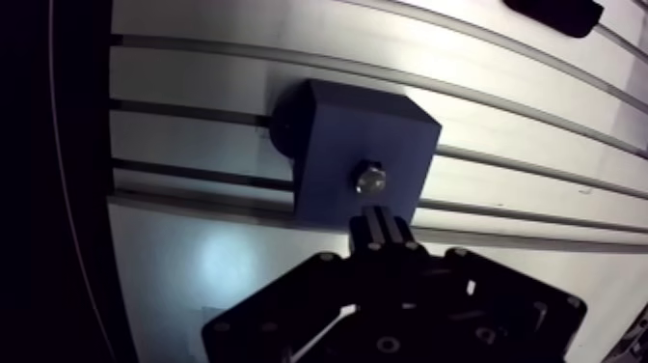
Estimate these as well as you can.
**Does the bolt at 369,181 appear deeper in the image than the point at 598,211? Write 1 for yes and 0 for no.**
0

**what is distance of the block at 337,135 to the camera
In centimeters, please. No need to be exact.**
20cm

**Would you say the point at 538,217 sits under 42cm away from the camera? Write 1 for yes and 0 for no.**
1

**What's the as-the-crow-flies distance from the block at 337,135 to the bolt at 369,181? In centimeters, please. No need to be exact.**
3cm

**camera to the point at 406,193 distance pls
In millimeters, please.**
221mm

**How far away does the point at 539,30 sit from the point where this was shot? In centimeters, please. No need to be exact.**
24cm

